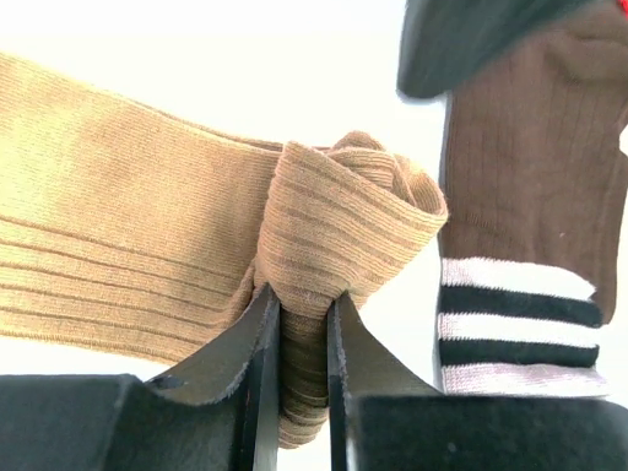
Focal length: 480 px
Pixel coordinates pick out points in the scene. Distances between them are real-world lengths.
[request] Can you measure the point at (91, 70) to the point at (236, 372)? Tell me briefly.
[reply] Close to 11.6cm.
[request] The point at (351, 122) and the point at (532, 92): distance? Tell me briefly.
[reply] Approximately 7.6cm.
[request] Distance, the point at (425, 55) to the point at (611, 293)? Tell me briefly.
[reply] Straight line: 15.4cm.
